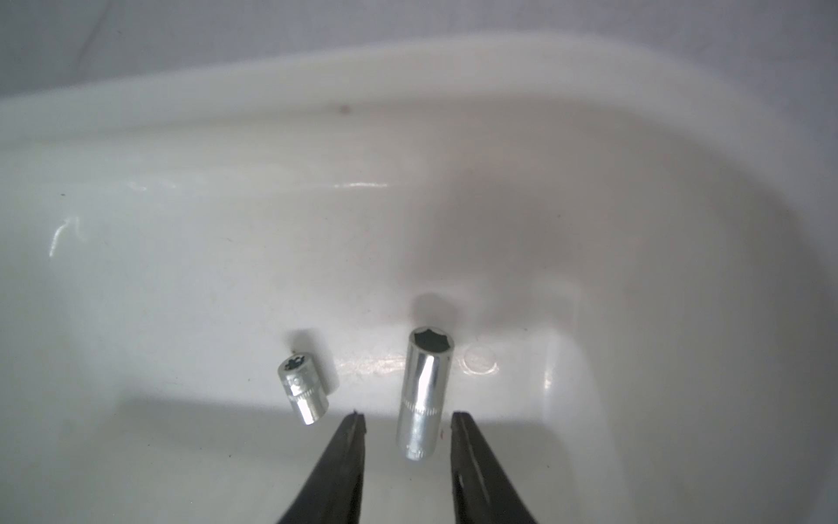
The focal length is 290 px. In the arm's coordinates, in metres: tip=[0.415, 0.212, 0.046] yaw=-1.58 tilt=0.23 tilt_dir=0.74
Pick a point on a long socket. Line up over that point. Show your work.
Long socket: pixel (422, 395)
Where the gripper would land: (416, 400)
Gap right in the picture ~ 0.002 m
Gap up in the picture ~ 0.002 m
Picture right, in the arm's axes = (cos(yaw), sin(yaw)) = (cos(-1.58), sin(-1.58)) = (-0.009, -1.000)
Picture up, in the arm's axes = (-sin(yaw), cos(yaw)) = (1.000, -0.009)
Move = gap right * picture right + gap up * picture up = 0.002 * (-0.009, -1.000) + 0.002 * (1.000, -0.009) = (0.002, -0.002) m
Goal = tip + move = (0.415, 0.212) + (0.002, -0.002) = (0.417, 0.210) m
Length of the move = sqrt(0.002**2 + (-0.002)**2) = 0.003 m
Lined up already (within 0.02 m)? 0.003 < 0.02, so yes
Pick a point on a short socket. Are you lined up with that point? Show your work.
Short socket: pixel (302, 390)
Where the gripper would land: (416, 400)
Gap right in the picture ~ -0.051 m
Gap up in the picture ~ -0.009 m, after correcting for the viewing angle (in raw pixels, the point is above the landing spot)
Picture right, in the arm's axes = (cos(yaw), sin(yaw)) = (cos(-1.58), sin(-1.58)) = (-0.009, -1.000)
Picture up, in the arm's axes = (-sin(yaw), cos(yaw)) = (1.000, -0.009)
Move = gap right * picture right + gap up * picture up = -0.051 * (-0.009, -1.000) + (-0.009) * (1.000, -0.009) = (-0.009, 0.051) m
Goal = tip + move = (0.415, 0.212) + (-0.009, 0.051) = (0.406, 0.263) m
Length of the move = sqrt((-0.009)**2 + 0.051**2) = 0.052 m
Lined up (within 0.02 m)? 0.052 >= 0.02, so no
